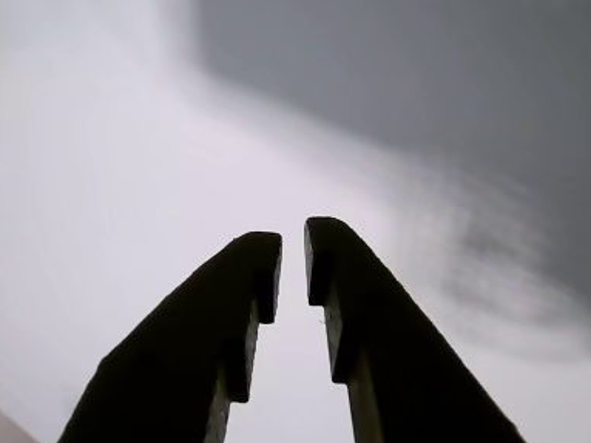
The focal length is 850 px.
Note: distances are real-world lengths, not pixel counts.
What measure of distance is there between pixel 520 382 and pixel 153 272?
0.113 meters

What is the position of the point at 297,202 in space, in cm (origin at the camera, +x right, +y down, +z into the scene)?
(0.0, -0.4, 19.1)

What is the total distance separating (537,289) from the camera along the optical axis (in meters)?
0.164

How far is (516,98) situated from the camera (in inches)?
5.82

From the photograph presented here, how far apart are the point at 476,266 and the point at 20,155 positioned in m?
0.147

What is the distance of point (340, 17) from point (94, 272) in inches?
5.50

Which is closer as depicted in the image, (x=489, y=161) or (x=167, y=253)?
(x=489, y=161)

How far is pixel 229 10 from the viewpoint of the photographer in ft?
0.567

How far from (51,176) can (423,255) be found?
12.2 cm

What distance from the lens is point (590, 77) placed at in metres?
0.138

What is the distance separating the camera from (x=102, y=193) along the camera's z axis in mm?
234

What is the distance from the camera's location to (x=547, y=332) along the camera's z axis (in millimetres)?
168

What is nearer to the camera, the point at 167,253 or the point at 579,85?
the point at 579,85

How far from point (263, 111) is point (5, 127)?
104 millimetres

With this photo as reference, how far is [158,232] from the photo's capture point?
0.751 ft

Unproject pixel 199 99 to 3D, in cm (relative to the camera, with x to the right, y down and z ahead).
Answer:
(-2.2, -2.8, 19.1)

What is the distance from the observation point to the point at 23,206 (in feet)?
0.880

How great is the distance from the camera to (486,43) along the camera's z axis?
0.146 m

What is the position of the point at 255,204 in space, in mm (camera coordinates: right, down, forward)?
(-9, -4, 200)

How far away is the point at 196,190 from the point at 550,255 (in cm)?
9.0
